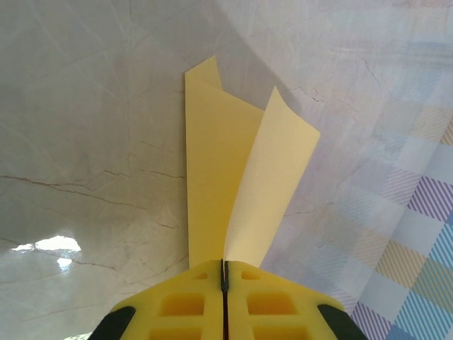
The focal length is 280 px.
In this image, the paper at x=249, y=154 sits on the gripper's right.
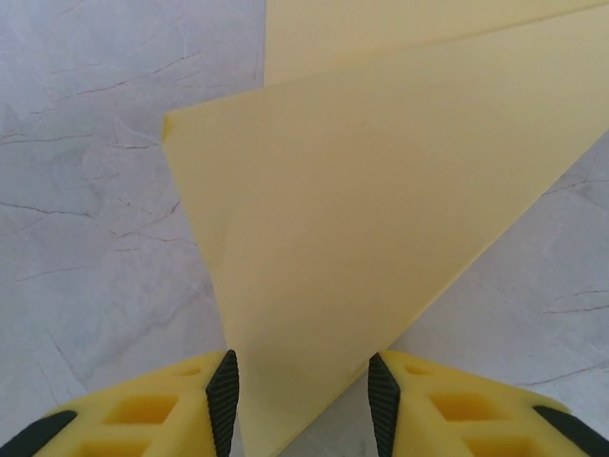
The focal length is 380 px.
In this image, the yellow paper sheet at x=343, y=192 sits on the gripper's right.
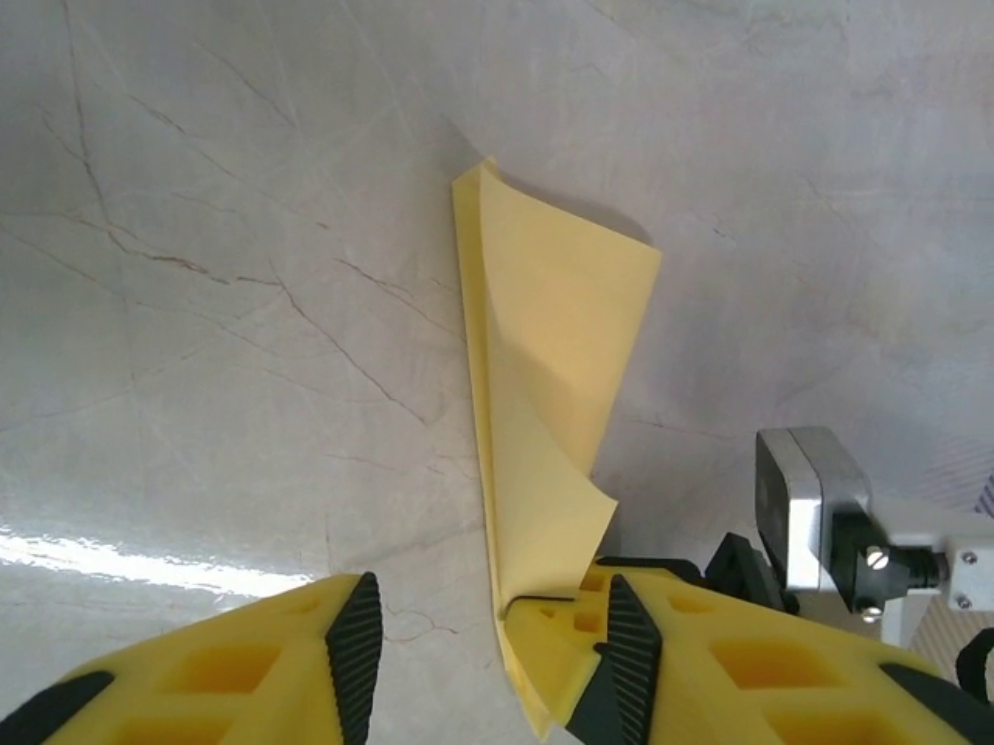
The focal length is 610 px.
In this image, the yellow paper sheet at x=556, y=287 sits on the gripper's right.
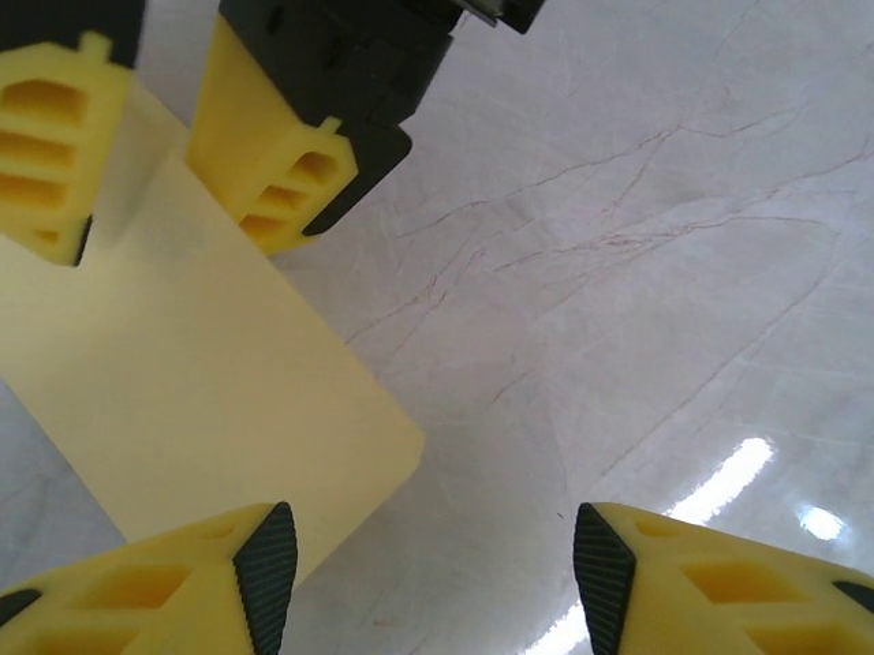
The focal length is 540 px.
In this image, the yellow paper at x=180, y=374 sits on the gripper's left.
